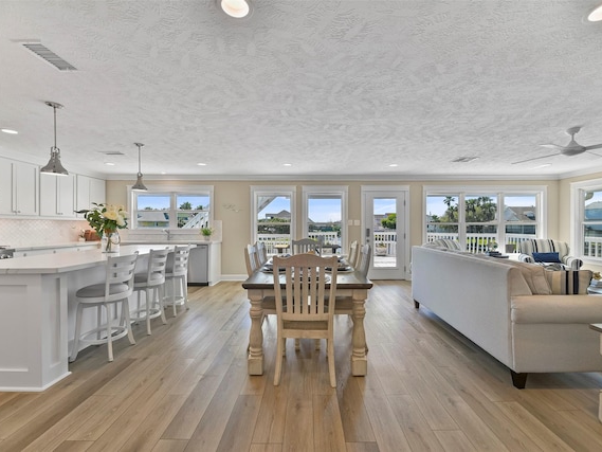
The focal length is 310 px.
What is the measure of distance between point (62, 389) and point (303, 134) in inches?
130

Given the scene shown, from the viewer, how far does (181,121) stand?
3.39m

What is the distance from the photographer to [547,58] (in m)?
2.07

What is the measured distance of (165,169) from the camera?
6.16m

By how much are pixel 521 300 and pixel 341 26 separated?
223 cm

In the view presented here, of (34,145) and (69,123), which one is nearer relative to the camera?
(69,123)

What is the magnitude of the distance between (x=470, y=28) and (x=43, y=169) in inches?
156

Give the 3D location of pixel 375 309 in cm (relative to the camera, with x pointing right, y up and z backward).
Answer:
(107, -120, -439)

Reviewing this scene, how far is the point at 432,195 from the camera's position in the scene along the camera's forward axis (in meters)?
6.81

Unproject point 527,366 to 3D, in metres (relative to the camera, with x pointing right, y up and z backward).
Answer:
(1.66, -1.03, -2.22)

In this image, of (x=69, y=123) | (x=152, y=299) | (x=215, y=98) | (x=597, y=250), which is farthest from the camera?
(x=597, y=250)

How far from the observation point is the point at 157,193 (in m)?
6.94

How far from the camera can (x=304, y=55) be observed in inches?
81.4

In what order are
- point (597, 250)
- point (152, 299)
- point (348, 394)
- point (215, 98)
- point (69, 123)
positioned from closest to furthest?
point (348, 394) → point (215, 98) → point (69, 123) → point (152, 299) → point (597, 250)

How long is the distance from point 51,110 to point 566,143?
20.2 ft

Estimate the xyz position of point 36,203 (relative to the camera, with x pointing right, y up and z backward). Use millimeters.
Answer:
(-4382, 368, -5190)

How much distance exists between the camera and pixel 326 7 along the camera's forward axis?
1.62 meters

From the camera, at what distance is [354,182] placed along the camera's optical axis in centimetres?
676

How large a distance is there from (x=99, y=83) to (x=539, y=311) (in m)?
3.78

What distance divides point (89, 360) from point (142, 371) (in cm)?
61

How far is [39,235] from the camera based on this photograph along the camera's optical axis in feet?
18.3

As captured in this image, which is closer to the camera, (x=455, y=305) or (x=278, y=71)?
(x=278, y=71)
